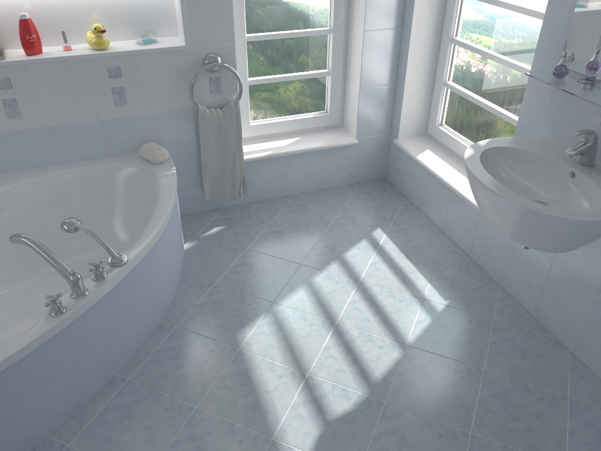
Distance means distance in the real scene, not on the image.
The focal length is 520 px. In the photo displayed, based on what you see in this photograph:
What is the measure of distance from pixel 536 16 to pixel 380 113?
113cm

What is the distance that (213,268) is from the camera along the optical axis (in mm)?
2770

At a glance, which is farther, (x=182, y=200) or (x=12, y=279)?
(x=182, y=200)

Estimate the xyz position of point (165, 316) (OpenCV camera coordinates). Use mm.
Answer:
(-639, 431, 2460)

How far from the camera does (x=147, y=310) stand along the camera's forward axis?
230 centimetres

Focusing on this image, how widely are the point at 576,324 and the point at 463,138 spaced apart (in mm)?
1267

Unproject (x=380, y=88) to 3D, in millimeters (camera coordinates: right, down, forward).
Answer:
(497, -850, 3230)

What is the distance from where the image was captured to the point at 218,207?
3.26m

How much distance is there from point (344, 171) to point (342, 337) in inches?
55.6

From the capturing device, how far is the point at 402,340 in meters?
2.34

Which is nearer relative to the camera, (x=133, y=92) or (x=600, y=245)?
(x=600, y=245)

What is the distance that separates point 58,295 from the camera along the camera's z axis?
182 centimetres

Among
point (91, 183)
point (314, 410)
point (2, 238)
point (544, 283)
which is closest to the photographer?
point (314, 410)

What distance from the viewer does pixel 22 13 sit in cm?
242

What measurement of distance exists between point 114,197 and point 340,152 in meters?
1.42

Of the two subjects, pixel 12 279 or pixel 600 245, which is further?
pixel 12 279

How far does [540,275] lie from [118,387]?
191 cm

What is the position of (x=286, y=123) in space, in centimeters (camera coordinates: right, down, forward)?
(-9, -66, 333)

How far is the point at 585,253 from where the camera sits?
6.96 ft

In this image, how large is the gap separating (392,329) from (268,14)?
1866 mm

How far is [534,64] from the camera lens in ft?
7.16

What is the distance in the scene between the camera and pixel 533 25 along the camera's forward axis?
241cm

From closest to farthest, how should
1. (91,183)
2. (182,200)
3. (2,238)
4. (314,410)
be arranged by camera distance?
(314,410) → (2,238) → (91,183) → (182,200)
